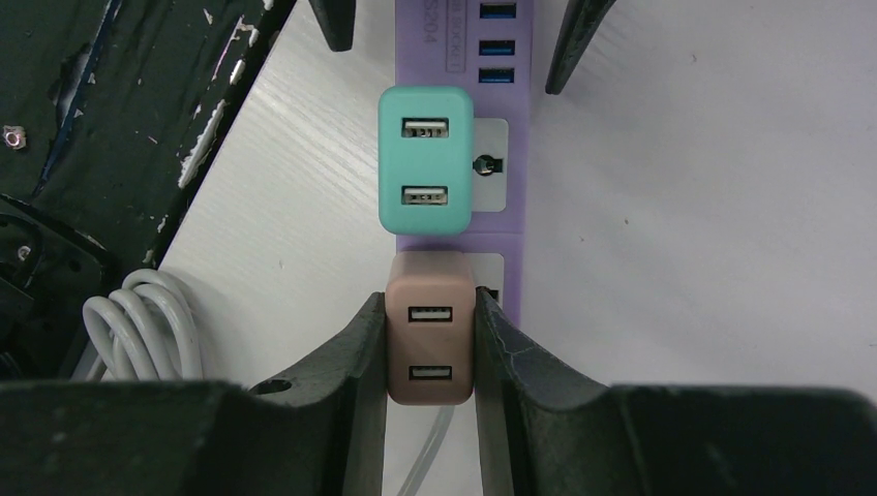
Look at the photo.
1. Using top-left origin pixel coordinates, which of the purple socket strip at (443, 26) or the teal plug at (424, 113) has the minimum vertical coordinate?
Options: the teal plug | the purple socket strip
the purple socket strip
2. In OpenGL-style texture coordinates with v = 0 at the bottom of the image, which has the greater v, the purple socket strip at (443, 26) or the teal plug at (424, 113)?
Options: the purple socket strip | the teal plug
the purple socket strip
